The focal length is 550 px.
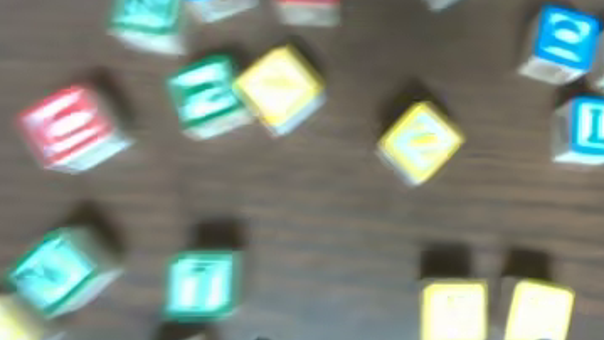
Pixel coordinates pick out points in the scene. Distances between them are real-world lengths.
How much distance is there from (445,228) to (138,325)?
6.68 inches

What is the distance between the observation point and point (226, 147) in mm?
308

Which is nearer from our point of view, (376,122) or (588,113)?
(588,113)

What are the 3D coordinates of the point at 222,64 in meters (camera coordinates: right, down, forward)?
(-0.038, -0.052, 0.282)

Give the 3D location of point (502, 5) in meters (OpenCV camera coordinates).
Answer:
(0.117, -0.096, 0.306)

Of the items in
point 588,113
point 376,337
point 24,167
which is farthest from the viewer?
point 24,167

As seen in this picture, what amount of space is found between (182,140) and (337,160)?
8.4 cm

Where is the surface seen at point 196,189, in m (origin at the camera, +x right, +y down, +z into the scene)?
(-0.055, 0.010, 0.307)

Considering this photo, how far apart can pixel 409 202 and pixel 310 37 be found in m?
0.108

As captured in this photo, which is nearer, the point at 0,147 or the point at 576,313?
the point at 576,313

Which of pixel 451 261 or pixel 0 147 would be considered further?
pixel 0 147

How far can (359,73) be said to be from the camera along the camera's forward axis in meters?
0.308

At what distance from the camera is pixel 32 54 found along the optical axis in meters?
0.322

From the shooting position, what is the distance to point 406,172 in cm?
27.9

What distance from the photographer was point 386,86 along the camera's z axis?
0.306m

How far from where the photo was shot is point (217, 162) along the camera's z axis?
308 mm

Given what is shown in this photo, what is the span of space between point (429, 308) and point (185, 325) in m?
0.128

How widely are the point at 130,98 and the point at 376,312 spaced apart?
0.176m

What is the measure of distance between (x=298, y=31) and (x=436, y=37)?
78mm

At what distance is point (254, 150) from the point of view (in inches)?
12.08

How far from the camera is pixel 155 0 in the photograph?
0.946 feet

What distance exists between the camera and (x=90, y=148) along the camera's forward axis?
28.8cm

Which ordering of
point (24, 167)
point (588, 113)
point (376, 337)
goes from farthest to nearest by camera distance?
1. point (24, 167)
2. point (376, 337)
3. point (588, 113)
